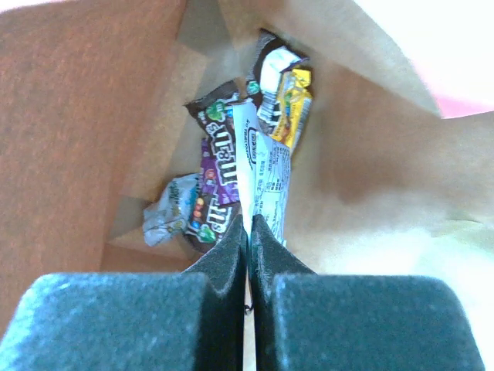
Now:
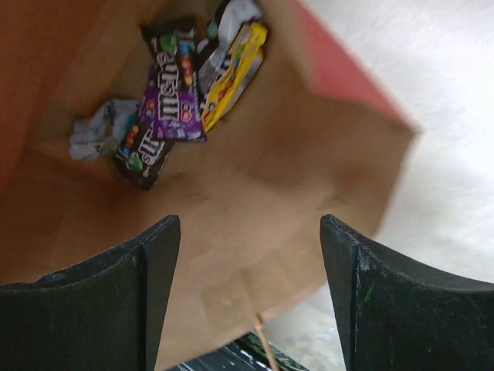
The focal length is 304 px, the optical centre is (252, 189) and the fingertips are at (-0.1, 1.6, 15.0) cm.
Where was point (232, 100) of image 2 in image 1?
[293, 146]
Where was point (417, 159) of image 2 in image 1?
out of view
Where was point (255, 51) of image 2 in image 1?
[303, 93]
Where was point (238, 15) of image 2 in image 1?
[276, 66]
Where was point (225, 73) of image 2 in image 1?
[277, 123]
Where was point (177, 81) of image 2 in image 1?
[232, 144]
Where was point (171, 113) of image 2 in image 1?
[233, 176]
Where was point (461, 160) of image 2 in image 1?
out of view
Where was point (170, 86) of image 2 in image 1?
[225, 152]
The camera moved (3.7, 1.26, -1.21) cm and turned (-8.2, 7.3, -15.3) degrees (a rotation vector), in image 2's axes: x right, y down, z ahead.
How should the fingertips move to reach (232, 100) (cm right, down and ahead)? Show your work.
In image 1: (293, 146)
Lens distortion: small
Without the rotation = (293, 146) rotated by (8.2, -7.3, 15.3) degrees = (271, 109)
Shift in x = 271 − 232 = 39 px
Pixels from centre = 271 − 252 = 19 px
Depth = (focal length × move right − pixels from centre × move ahead) / shift = (304 × 3.7 − 19 × (-1.21)) / 39 = (1124.8 − (-22.99)) / 39 = 1147.79 / 39 = 29.4 cm
Right of the camera = (x − centre x) × depth / focal length = (232 − 252) × 29.4 / 304 = -1.9 cm
Down from the camera = (y − centre y) × depth / focal length = (100 − 189) × 29.4 / 304 = -8.6 cm
From the fingertips = (right, down, depth) − fingertips = (-1.9, -8.6, 29.4) − (-0.1, 1.6, 15.0) = (-1.8, -10.2, 14.4) cm
Would the fingertips close on that exact spot? no
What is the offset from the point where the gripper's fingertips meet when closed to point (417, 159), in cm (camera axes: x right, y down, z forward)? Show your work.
In image 1: out of view, so can't triangulate
Estimated depth ≈ 24.4 cm
Right of the camera ≈ 13.4 cm
Down from the camera ≈ -2.4 cm
From the fingertips = (right, down, depth) − fingertips = (13.4, -2.4, 24.4) − (-0.1, 1.6, 15.0) = (13.5, -4.0, 9.4) cm
Would the fingertips close on that exact spot? no
